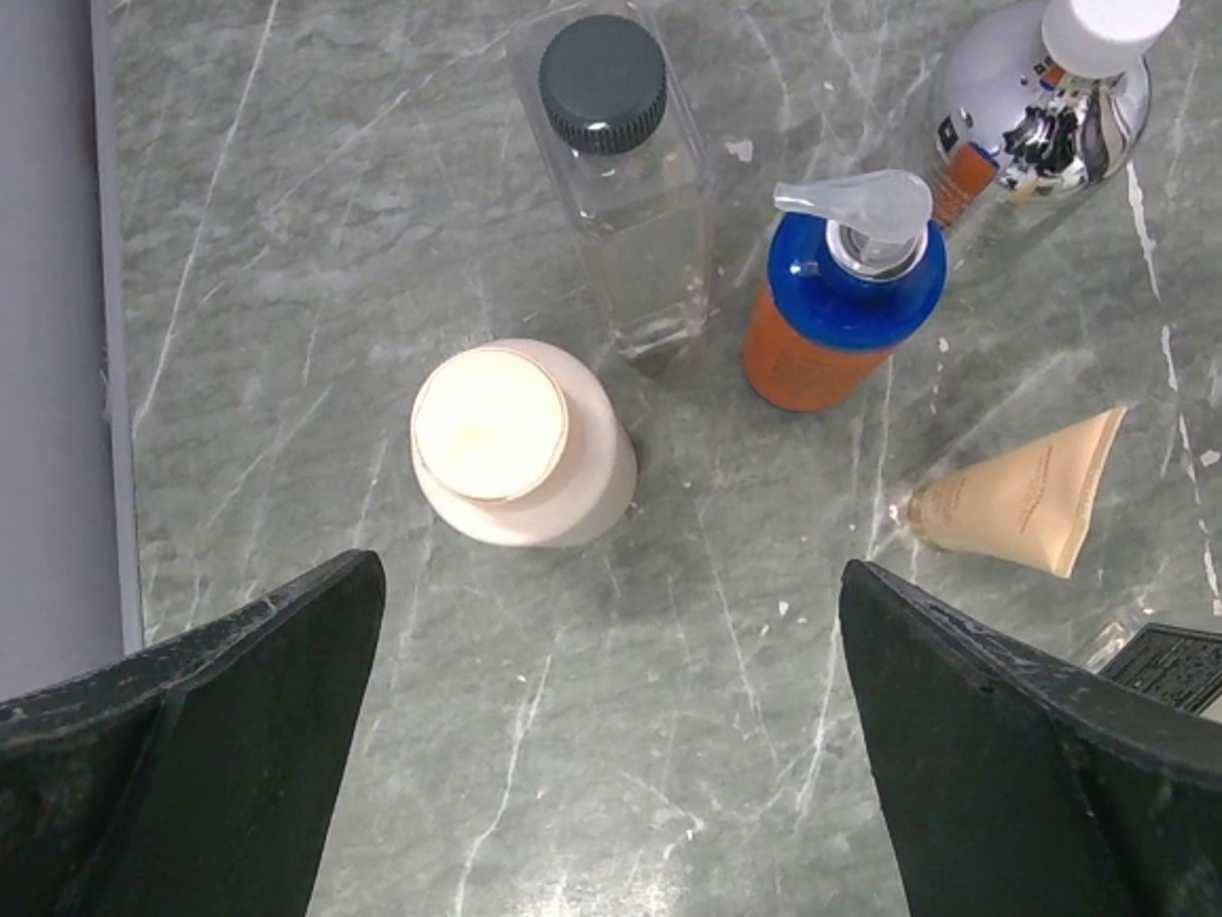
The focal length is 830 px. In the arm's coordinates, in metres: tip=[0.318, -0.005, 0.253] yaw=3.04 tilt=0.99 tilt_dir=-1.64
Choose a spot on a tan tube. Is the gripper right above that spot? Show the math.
Tan tube: at (1017, 500)
Spot straight below the gripper: (657, 573)
Offset right in the picture: about 0.122 m
Offset up in the picture: about 0.025 m
Picture right, in the arm's axes = (cos(yaw), sin(yaw)) = (cos(3.04), sin(3.04)) = (-0.995, 0.101)
Picture up, in the arm's axes = (-sin(yaw), cos(yaw)) = (-0.101, -0.995)
Move = offset right * picture right + offset up * picture up = 0.122 * (-0.995, 0.101) + 0.025 * (-0.101, -0.995) = (-0.124, -0.013) m
Target = tip + move = (0.318, -0.005) + (-0.124, -0.013) = (0.194, -0.018) m
Distance to move = sqrt((-0.124)^2 + (-0.013)^2) = 0.125 m
Lined up (within 0.02 m)? 0.125 >= 0.02, so no
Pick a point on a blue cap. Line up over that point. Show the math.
Blue cap: at (839, 295)
Spot straight below the gripper: (657, 573)
Offset right in the picture: about 0.060 m
Offset up in the picture: about 0.084 m
Picture right, in the arm's axes = (cos(yaw), sin(yaw)) = (cos(3.04), sin(3.04)) = (-0.995, 0.101)
Picture up, in the arm's axes = (-sin(yaw), cos(yaw)) = (-0.101, -0.995)
Move = offset right * picture right + offset up * picture up = 0.060 * (-0.995, 0.101) + 0.084 * (-0.101, -0.995) = (-0.068, -0.078) m
Target = tip + move = (0.318, -0.005) + (-0.068, -0.078) = (0.250, -0.083) m
Distance to move = sqrt((-0.068)^2 + (-0.078)^2) = 0.103 m
Lined up before the move (within 0.02 m)? 0.103 >= 0.02, so no
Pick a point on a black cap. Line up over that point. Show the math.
Black cap: at (602, 81)
Spot straight below the gripper: (657, 573)
Offset right in the picture: about -0.010 m
Offset up in the picture: about 0.133 m
Picture right, in the arm's axes = (cos(yaw), sin(yaw)) = (cos(3.04), sin(3.04)) = (-0.995, 0.101)
Picture up, in the arm's axes = (-sin(yaw), cos(yaw)) = (-0.101, -0.995)
Move = offset right * picture right + offset up * picture up = -0.010 * (-0.995, 0.101) + 0.133 * (-0.101, -0.995) = (-0.003, -0.133) m
Target = tip + move = (0.318, -0.005) + (-0.003, -0.133) = (0.315, -0.138) m
Distance to move = sqrt((-0.003)^2 + (-0.133)^2) = 0.133 m
Lined up before the move (within 0.02 m)? 0.133 >= 0.02, so no
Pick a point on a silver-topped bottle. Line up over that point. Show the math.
Silver-topped bottle: at (1043, 104)
Spot straight below the gripper: (657, 573)
Offset right in the picture: about 0.128 m
Offset up in the picture: about 0.151 m
Picture right, in the arm's axes = (cos(yaw), sin(yaw)) = (cos(3.04), sin(3.04)) = (-0.995, 0.101)
Picture up, in the arm's axes = (-sin(yaw), cos(yaw)) = (-0.101, -0.995)
Move = offset right * picture right + offset up * picture up = 0.128 * (-0.995, 0.101) + 0.151 * (-0.101, -0.995) = (-0.143, -0.137) m
Target = tip + move = (0.318, -0.005) + (-0.143, -0.137) = (0.175, -0.142) m
Distance to move = sqrt((-0.143)^2 + (-0.137)^2) = 0.198 m
Lined up before the move (within 0.02 m)? 0.198 >= 0.02, so no
